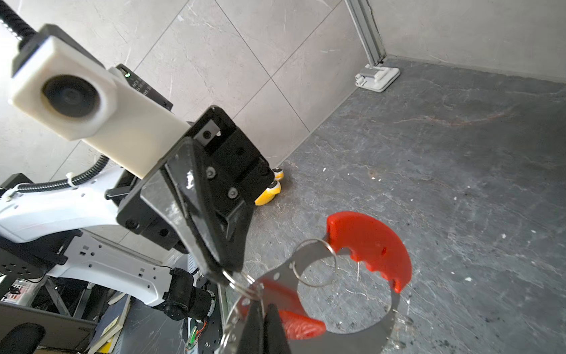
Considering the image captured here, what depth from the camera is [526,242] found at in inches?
11.77

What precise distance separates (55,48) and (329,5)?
2.273 feet

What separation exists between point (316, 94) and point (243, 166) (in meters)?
0.622

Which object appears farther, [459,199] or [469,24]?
[469,24]

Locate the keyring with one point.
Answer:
(376, 346)

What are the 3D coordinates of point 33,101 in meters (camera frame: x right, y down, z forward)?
(-0.108, -0.031, 0.089)

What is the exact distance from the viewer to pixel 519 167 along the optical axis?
13.65 inches

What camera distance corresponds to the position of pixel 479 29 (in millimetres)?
450

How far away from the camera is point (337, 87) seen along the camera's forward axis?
0.744 m

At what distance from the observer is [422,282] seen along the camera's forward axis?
33.3cm

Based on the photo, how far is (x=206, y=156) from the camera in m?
0.141

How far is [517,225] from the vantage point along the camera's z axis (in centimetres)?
31.3

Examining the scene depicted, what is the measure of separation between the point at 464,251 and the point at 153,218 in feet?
1.272

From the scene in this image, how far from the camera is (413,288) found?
335mm

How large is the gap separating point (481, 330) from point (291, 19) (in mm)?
681

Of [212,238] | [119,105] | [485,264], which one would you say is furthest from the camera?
[485,264]

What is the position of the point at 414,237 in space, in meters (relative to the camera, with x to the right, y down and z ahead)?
(0.206, 0.091, 0.372)

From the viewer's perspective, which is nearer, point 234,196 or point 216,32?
point 234,196
